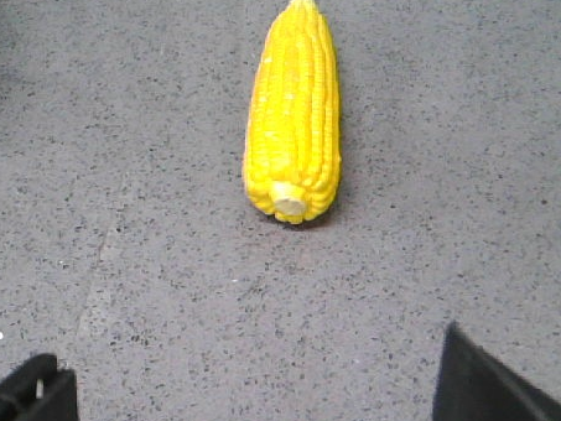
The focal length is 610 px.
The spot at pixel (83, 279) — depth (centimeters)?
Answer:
~30.8 centimeters.
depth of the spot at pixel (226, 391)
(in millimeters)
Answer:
~275 millimeters.
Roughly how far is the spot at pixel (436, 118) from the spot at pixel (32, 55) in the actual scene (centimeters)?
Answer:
~27.3 centimeters.
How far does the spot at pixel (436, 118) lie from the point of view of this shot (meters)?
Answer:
~0.391 meters.
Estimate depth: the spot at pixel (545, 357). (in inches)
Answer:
~11.5 inches.
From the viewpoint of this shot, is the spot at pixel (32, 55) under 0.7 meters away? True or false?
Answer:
True.
